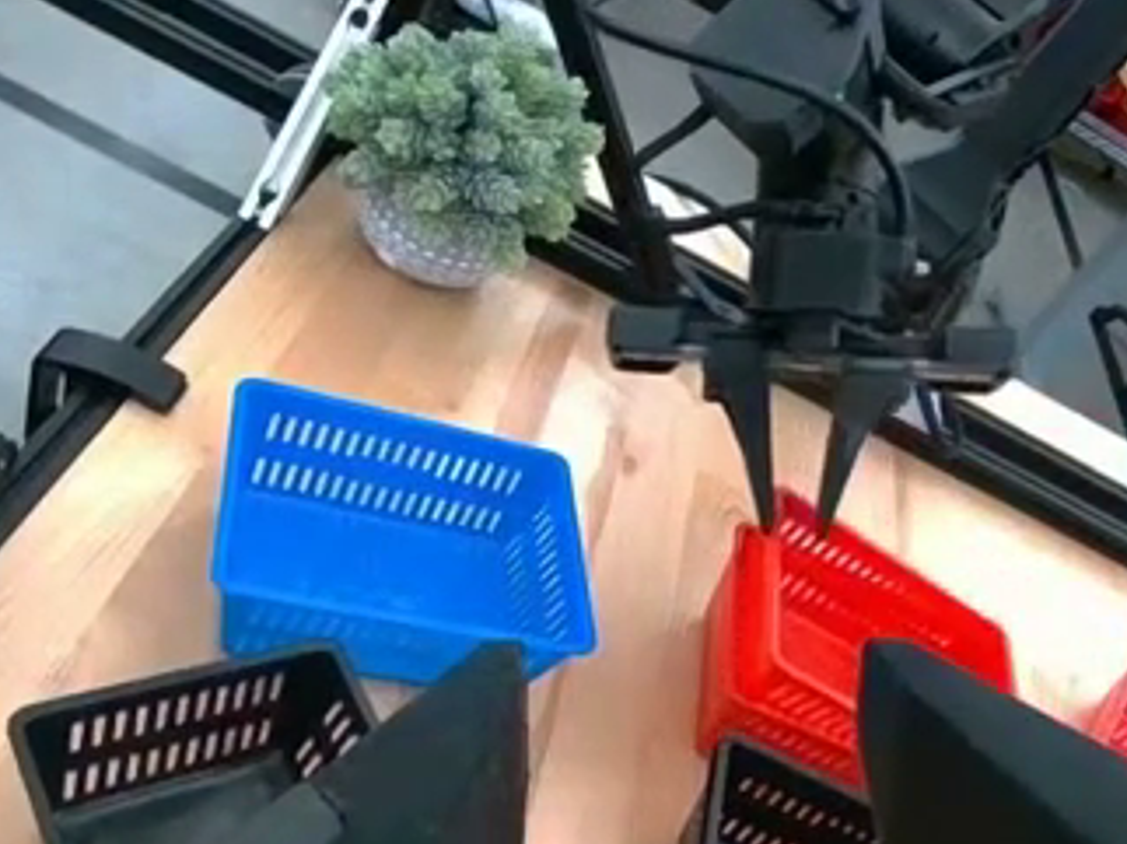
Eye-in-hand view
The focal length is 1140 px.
1. I'm wondering whether the plant is less wide than 30 cm. True or false?
True.
2. Depth reading at the plant? Use centimeters.
57.5
3. What's the range from the camera to the red basket at <813, 600>? Use centimeters.
57.7
